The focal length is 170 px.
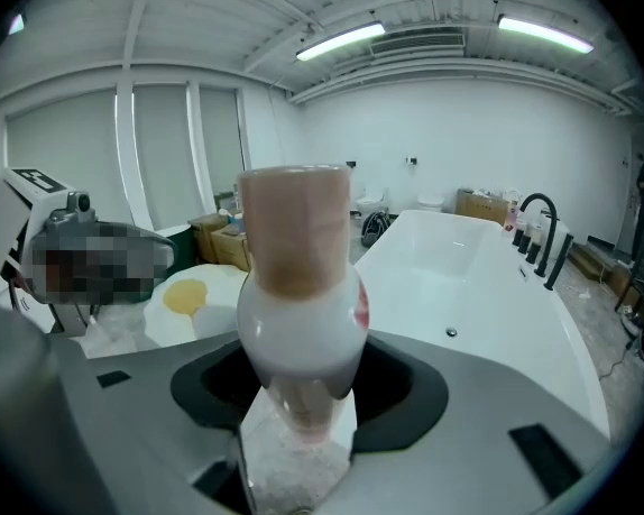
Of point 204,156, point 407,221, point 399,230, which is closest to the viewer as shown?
point 399,230

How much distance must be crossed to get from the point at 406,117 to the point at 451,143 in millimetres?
850

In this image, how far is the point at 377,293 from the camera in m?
0.742

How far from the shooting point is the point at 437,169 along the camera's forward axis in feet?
7.616

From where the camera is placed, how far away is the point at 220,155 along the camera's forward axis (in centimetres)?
214.9

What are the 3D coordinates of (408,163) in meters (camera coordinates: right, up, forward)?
(1.491, 1.564, 2.463)

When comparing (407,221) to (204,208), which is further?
(204,208)

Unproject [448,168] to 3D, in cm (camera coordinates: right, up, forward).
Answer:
(207.8, 139.9, 221.2)

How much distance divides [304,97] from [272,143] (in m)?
1.216

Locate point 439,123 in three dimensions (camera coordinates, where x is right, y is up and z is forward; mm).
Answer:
(1919, 2083, 1959)

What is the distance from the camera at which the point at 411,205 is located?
2.825 meters

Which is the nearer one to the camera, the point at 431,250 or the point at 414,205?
the point at 431,250

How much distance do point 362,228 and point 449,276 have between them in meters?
1.114

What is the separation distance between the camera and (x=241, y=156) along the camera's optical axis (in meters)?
2.443

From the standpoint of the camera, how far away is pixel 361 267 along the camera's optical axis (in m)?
0.596

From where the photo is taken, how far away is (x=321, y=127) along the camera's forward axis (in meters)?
2.996

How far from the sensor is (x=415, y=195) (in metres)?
2.704

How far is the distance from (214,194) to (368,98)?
3.195m

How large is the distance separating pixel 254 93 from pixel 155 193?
236.7cm

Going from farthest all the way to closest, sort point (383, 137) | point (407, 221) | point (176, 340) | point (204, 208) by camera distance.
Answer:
point (383, 137) → point (204, 208) → point (407, 221) → point (176, 340)

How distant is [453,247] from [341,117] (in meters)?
3.156

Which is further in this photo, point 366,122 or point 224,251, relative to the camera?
point 366,122

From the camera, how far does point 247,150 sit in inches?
94.04
